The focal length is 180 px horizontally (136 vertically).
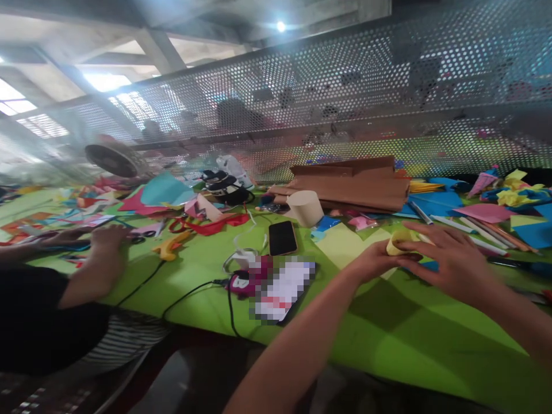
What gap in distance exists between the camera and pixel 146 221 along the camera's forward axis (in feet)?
2.910

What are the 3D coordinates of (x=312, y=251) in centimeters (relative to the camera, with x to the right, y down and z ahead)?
(8.7, 14.3, 43.2)

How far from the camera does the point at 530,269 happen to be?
0.714 feet

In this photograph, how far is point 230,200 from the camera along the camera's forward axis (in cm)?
80.5

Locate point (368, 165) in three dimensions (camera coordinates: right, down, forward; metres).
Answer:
(0.310, -0.187, 0.564)

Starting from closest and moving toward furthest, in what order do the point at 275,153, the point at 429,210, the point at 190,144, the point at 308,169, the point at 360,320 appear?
the point at 360,320 < the point at 429,210 < the point at 308,169 < the point at 190,144 < the point at 275,153

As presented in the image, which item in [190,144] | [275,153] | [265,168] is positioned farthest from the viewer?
[275,153]

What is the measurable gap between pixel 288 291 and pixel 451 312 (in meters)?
0.309

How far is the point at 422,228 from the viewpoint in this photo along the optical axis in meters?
0.228

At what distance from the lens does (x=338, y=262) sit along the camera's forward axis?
1.265 feet

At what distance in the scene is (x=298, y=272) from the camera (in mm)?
410

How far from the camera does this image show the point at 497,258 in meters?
0.261

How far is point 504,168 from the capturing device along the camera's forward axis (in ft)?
1.378

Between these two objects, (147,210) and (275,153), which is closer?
(147,210)

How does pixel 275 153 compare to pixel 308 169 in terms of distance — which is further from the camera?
pixel 275 153

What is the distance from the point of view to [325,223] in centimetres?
49.6

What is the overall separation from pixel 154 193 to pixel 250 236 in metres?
0.607

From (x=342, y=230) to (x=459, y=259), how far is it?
0.286m

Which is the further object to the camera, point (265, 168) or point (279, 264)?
point (265, 168)

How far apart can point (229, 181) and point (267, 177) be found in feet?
0.694

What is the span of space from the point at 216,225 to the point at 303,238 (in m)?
0.334

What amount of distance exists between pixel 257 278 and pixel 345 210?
315mm

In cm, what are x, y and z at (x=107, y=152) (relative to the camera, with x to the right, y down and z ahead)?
(-61.3, -27.3, 88.9)
